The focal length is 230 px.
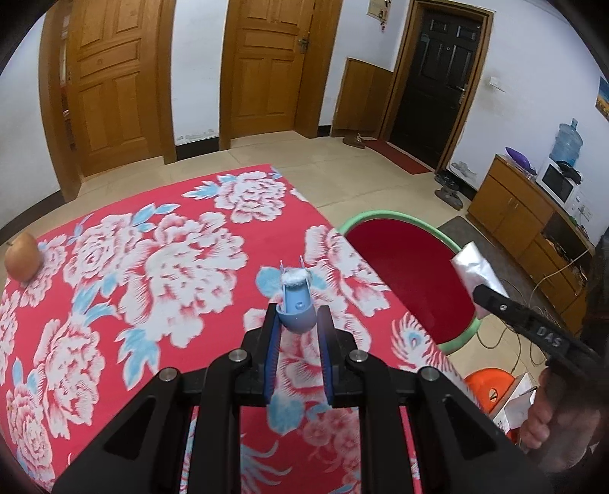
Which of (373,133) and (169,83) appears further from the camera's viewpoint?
(373,133)

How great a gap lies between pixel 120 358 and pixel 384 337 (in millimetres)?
247

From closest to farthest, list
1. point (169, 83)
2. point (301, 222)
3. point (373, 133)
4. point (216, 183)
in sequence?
point (301, 222) → point (216, 183) → point (169, 83) → point (373, 133)

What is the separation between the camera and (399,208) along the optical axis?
1.418 meters

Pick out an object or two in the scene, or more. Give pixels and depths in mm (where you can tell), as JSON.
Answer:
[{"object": "roll", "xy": [474, 268], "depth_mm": 174}, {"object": "red floral tablecloth", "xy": [152, 266], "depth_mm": 219}, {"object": "pear", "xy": [23, 257]}, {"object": "small blue plastic container", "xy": [296, 304], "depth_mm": 127}, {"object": "bin", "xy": [411, 274], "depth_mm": 426}]

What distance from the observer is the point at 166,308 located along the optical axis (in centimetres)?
19.0

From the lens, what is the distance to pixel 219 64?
3.774 ft

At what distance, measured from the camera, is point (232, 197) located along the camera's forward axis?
32.3 cm

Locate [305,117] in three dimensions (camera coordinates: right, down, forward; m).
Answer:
(0.037, -1.304, 2.019)

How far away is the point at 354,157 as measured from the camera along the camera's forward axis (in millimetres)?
1916

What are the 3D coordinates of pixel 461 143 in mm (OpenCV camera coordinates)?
(1549, -1051, 1692)

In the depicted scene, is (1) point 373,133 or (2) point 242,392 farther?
(1) point 373,133

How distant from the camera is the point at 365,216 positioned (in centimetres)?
35.3

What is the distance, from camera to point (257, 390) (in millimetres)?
66

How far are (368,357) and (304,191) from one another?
1.365 metres

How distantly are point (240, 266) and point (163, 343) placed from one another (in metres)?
0.112

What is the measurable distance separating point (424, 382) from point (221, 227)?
0.266 meters

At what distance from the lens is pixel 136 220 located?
26.3 centimetres
